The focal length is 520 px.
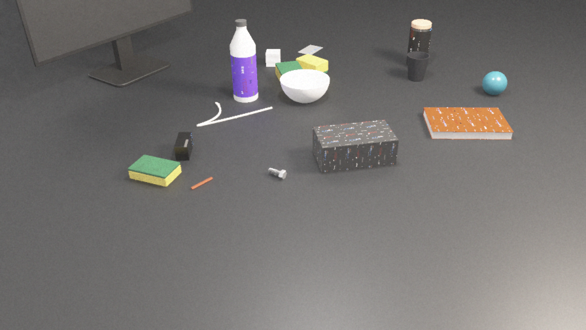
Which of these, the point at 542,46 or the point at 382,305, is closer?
the point at 382,305

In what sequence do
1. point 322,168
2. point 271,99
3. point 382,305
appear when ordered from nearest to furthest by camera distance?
1. point 382,305
2. point 322,168
3. point 271,99

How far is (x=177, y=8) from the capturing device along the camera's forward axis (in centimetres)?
175.3

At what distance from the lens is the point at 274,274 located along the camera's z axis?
0.901m

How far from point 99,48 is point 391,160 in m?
1.210

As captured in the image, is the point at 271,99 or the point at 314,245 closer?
the point at 314,245

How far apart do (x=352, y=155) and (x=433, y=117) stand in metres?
0.309

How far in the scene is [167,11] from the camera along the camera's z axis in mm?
1720

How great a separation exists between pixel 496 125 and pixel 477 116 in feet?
0.192

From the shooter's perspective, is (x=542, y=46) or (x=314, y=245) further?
(x=542, y=46)

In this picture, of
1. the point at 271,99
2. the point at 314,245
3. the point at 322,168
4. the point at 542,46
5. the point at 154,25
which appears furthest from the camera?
the point at 542,46

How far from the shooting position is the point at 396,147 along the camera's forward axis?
3.818ft

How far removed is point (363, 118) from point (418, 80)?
0.301 meters

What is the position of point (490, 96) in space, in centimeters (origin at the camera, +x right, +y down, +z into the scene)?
(56.6, -19.6, 148.4)

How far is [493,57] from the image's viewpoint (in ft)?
5.701

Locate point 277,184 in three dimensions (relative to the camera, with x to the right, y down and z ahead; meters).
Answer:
(-0.034, 0.042, 1.130)

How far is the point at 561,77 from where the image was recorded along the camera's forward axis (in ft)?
5.215

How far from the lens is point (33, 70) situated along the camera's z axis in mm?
1695

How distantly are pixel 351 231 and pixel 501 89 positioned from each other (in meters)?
0.744

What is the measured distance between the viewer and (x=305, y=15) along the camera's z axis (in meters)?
2.160

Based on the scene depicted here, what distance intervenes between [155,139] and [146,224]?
1.115 ft

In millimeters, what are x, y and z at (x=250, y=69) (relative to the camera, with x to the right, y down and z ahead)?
(-116, -264, 1426)

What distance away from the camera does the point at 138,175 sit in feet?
3.738
